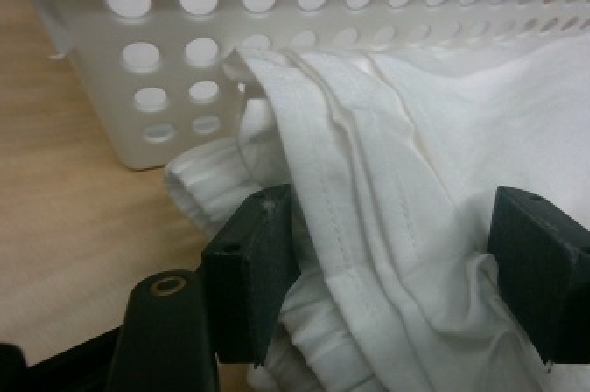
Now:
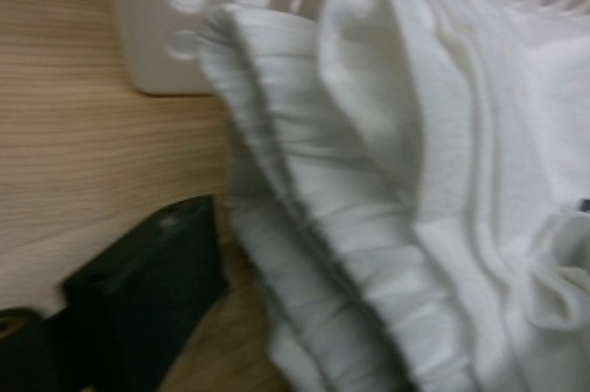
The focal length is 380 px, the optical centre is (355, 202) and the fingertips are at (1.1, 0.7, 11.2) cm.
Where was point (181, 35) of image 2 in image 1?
[153, 128]
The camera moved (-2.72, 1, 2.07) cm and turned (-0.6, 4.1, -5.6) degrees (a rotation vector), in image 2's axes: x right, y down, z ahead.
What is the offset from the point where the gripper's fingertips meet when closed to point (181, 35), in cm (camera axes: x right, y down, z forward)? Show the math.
Same point in image 1: (153, 128)
Lens distortion: small
Corrected for the turn = (153, 128) rotated by (0.6, -4.1, 5.6) degrees = (125, 99)
Shift in y = 99 - 35 = 64 px
Pixels from centre = 99 - 202 = -103 px
Depth = (focal length × move down - pixels from centre × move ahead) / shift = (380 × 1 - (-103) × 2.07) / 64 = (380 - (-213.21)) / 64 = 593.21 / 64 = 9.3 cm
Right of the camera = (x - centre x) × depth / focal length = (181 - 355) × 9.3 / 380 = -4.3 cm
Down from the camera = (y - centre y) × depth / focal length = (35 - 202) × 9.3 / 380 = -4.1 cm
Offset = (right, down, depth) - fingertips = (-4.3, -4.1, 9.3) - (1.1, 0.7, 11.2) = (-5.4, -4.8, -1.9) cm
Would closing now pinch that exact spot? no
